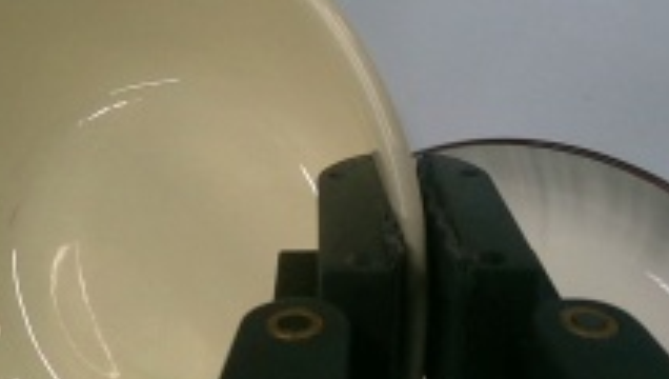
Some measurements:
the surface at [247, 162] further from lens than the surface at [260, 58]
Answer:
yep
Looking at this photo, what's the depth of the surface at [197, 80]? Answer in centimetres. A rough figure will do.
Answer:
About 15 cm.
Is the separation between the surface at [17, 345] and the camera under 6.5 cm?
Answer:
nope
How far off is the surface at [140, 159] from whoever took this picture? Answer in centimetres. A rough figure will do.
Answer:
It's 16 cm away.
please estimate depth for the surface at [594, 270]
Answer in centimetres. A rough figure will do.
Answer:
About 19 cm.
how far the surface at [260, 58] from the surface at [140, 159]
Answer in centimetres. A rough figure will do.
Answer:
They're about 5 cm apart.
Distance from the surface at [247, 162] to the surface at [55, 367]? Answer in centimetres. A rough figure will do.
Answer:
Approximately 7 cm.
